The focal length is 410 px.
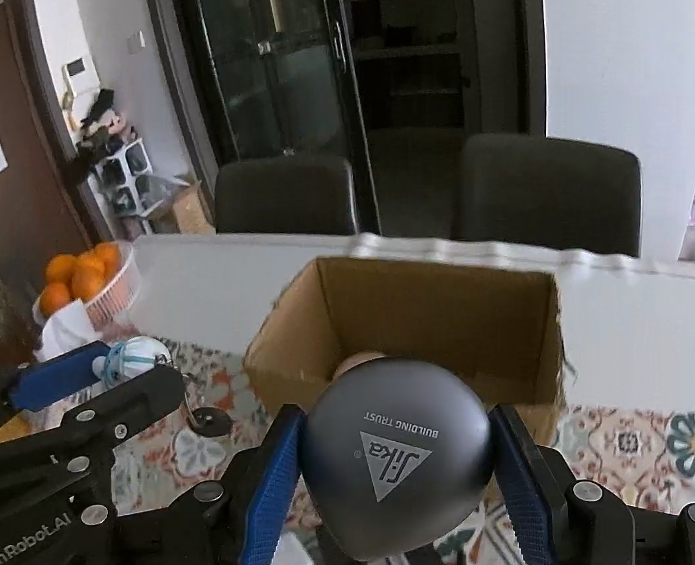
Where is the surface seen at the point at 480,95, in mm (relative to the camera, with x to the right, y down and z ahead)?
(498, -745, 1423)

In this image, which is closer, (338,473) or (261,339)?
(338,473)

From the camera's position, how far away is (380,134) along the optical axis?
348.4 centimetres

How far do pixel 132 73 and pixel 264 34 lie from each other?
2.469ft

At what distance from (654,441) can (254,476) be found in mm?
416

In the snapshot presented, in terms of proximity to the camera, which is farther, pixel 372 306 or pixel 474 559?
pixel 372 306

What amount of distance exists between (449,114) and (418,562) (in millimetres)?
3343

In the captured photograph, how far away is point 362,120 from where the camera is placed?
1566 mm

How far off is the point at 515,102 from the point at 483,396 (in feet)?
4.43

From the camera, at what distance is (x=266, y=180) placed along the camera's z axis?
0.84 m

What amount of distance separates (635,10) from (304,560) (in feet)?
4.93

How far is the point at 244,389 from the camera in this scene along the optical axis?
49.1 centimetres

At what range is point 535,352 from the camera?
37.0 centimetres

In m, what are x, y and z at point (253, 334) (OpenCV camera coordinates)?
(-0.136, 0.073, 0.575)

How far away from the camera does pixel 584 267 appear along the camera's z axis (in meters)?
0.54

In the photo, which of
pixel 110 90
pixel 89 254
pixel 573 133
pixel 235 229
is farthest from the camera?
pixel 110 90

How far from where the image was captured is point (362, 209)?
183.6 cm

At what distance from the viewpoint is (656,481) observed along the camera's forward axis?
271 millimetres

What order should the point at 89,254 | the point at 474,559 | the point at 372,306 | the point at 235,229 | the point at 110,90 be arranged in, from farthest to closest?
1. the point at 110,90
2. the point at 235,229
3. the point at 89,254
4. the point at 372,306
5. the point at 474,559

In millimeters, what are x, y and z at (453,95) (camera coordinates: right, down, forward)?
(817, -1525, 2982)

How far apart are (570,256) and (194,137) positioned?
1767 mm

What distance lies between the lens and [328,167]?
0.76 meters

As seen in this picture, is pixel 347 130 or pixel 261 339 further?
pixel 347 130
